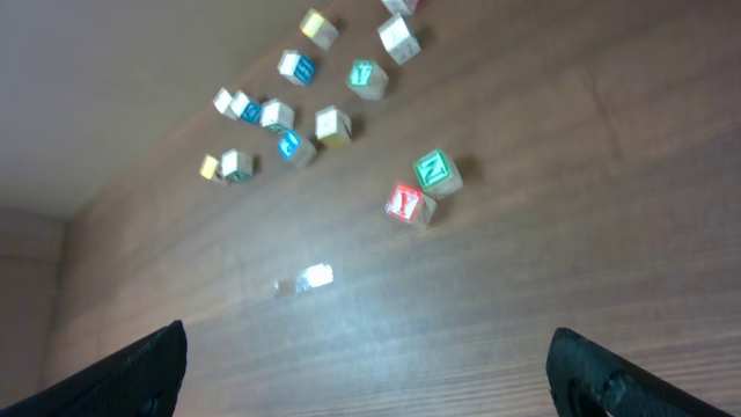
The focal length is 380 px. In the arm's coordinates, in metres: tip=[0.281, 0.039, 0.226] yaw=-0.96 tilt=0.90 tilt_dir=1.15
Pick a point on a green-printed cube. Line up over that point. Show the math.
Green-printed cube: pixel (435, 169)
Going straight down, the gripper lands at: (538, 332)
Error right in the picture ≈ -0.064 m
Error up in the picture ≈ 0.140 m
Picture right, in the arm's axes = (cos(yaw), sin(yaw)) = (cos(-0.96), sin(-0.96)) = (0.574, -0.819)
Picture up, in the arm's axes = (-sin(yaw), cos(yaw)) = (0.819, 0.574)
Move = error right * picture right + error up * picture up = -0.064 * (0.574, -0.819) + 0.140 * (0.819, 0.574) = (0.078, 0.133) m
New position = tip + move = (0.281, 0.039) + (0.078, 0.133) = (0.359, 0.172) m
Length of the move = sqrt(0.078^2 + 0.133^2) = 0.154 m
Already lined up (within 0.02 m)? 0.154 >= 0.02, so no
